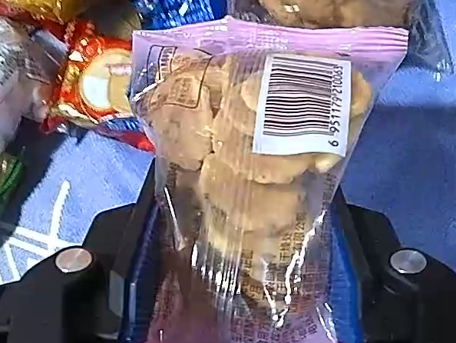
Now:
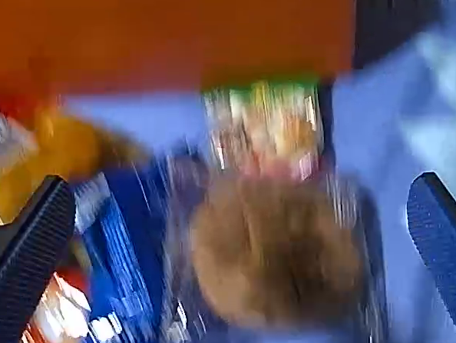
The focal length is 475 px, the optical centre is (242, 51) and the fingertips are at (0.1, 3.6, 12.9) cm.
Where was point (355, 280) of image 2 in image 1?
out of view
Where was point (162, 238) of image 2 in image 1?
out of view
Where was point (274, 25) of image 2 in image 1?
out of view
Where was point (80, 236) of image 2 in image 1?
out of view
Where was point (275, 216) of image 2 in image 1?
out of view
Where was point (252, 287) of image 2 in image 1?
out of view
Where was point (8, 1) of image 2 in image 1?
out of view
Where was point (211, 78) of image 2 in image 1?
out of view
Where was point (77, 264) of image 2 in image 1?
[126, 30]
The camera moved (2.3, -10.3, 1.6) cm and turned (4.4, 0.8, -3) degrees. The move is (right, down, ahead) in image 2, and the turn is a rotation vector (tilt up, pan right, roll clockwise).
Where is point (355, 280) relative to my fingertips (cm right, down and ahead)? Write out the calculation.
Match in image 1: out of view, so can't triangulate
Estimated depth ≈ 18.3 cm
Right of the camera ≈ 4.8 cm
Down from the camera ≈ 9.8 cm
From the fingertips = (right, down, depth) - fingertips = (4.8, 9.8, 18.3) - (0.1, 3.6, 12.9) = (4.7, 6.2, 5.4) cm
If I closed now, would that point be between the fingertips? no
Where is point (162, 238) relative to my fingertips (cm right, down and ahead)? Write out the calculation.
Match in image 1: out of view, so can't triangulate
Estimated depth ≈ 18.7 cm
Right of the camera ≈ -3.4 cm
Down from the camera ≈ 7.9 cm
From the fingertips = (right, down, depth) - fingertips = (-3.4, 7.9, 18.7) - (0.1, 3.6, 12.9) = (-3.5, 4.3, 5.8) cm
If I closed now, would that point be between the fingertips? no
